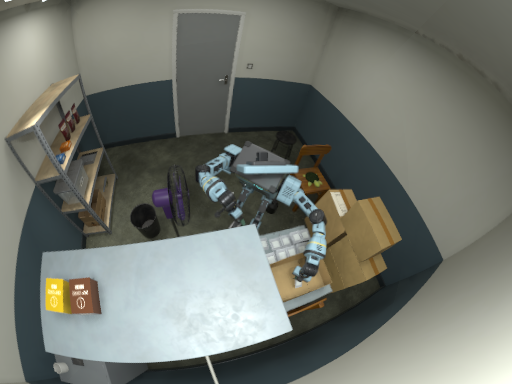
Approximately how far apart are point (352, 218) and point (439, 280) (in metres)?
0.92

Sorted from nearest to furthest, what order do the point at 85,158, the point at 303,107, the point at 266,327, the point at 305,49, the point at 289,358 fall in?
the point at 266,327 → the point at 289,358 → the point at 85,158 → the point at 305,49 → the point at 303,107

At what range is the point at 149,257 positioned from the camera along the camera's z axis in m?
0.51

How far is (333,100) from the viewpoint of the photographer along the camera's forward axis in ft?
8.31

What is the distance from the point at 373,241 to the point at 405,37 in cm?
214.5

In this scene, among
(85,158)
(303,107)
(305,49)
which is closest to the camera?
(85,158)

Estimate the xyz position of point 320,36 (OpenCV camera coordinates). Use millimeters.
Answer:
(984, -2371, 2183)

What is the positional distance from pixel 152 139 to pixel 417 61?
380.7 centimetres

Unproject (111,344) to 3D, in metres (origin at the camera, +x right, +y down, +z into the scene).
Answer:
(-0.406, 0.429, 0.315)

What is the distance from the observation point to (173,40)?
174.6 centimetres

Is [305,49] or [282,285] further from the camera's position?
[305,49]

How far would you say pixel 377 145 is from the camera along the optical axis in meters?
1.99

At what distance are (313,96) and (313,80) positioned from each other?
290 millimetres

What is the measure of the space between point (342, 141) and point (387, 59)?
1.34 metres

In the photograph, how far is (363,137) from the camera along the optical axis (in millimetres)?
2175

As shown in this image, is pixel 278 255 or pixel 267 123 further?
pixel 267 123

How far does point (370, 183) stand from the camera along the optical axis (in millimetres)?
2193

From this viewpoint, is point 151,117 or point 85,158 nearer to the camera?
point 85,158

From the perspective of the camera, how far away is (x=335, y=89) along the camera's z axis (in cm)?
243.4

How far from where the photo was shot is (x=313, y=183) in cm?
231.1

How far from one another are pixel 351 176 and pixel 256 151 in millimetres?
1803

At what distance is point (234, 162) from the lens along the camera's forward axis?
1.30 metres

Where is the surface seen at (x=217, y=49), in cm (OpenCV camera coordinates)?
(-51.1, -189.0, 206.2)
